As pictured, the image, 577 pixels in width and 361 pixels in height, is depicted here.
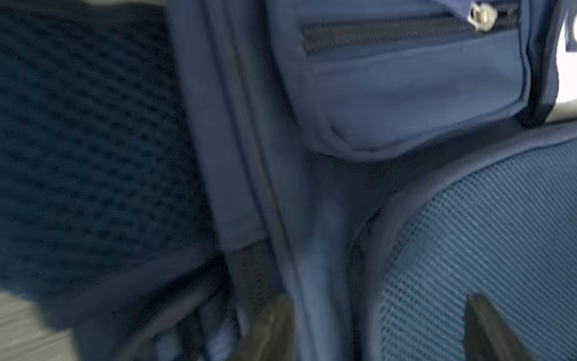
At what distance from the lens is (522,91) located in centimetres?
12.3

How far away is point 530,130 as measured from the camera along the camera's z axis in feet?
0.42

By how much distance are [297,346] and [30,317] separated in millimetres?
86

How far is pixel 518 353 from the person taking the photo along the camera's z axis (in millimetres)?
67

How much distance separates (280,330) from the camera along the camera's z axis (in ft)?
0.30

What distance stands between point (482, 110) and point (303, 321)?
97 mm

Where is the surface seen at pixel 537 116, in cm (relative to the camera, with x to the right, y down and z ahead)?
(11.4, -2.6, 13.1)

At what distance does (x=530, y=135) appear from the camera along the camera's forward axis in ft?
0.40

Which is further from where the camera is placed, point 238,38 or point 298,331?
point 298,331

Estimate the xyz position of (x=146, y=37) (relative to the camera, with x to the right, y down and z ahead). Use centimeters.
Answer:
(-3.8, -3.7, 10.0)

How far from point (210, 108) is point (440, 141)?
0.08 meters

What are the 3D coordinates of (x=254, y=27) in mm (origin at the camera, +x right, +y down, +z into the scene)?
(-9, -41, 96)

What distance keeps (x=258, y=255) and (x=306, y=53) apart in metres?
0.06

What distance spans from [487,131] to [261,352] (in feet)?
0.36

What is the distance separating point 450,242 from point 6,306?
14.6 cm

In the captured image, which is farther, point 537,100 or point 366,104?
point 537,100

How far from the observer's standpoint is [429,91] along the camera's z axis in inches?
4.38

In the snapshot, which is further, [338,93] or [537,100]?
[537,100]

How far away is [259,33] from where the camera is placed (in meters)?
0.10

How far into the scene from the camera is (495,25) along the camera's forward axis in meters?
0.12

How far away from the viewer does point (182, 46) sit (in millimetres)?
95
